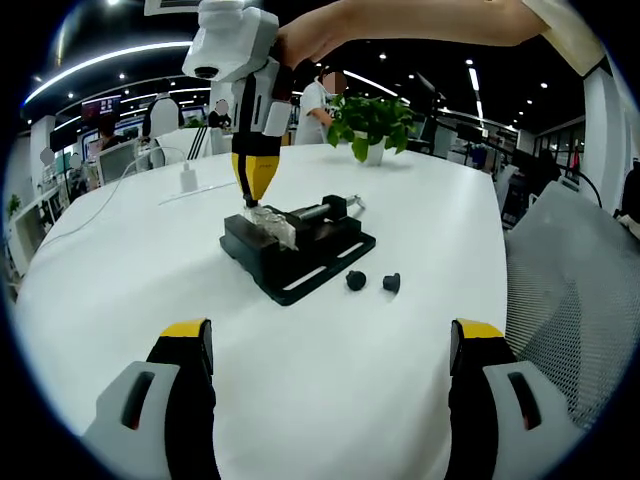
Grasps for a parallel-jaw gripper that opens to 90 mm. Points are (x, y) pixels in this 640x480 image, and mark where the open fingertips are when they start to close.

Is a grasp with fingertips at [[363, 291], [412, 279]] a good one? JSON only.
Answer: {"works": false, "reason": "blocked"}

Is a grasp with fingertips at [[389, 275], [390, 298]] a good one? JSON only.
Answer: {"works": true}

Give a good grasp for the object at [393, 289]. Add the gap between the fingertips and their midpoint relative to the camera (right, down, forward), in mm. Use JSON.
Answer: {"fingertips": [[376, 302], [400, 271]], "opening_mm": 58, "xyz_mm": [60, 50, 194]}

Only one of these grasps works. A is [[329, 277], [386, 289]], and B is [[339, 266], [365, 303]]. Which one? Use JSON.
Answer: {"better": "B", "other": "blocked"}

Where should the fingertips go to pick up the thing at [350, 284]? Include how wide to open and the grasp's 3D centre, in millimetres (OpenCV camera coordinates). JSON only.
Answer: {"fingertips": [[351, 267], [356, 301]], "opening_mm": 48, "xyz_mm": [26, 47, 195]}

